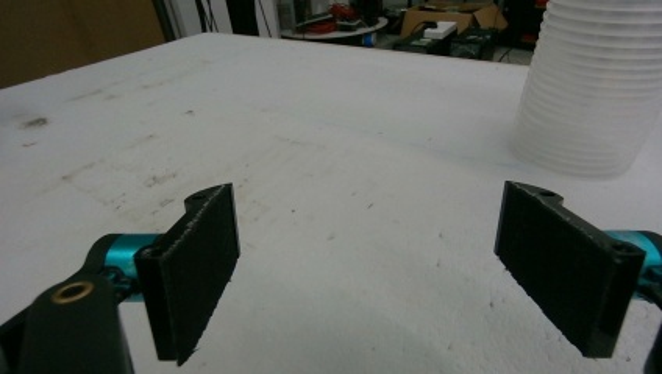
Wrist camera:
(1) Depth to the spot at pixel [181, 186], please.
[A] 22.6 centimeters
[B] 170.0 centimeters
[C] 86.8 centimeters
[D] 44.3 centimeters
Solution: A
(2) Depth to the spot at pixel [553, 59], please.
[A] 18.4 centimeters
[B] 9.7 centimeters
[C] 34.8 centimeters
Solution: A
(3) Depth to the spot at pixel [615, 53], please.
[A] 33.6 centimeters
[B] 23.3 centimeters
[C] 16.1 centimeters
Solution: C
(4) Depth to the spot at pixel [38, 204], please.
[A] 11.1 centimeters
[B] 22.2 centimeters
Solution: B
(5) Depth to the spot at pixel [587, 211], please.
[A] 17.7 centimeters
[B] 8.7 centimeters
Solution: A
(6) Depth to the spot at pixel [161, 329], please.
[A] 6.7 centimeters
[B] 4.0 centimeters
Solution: A
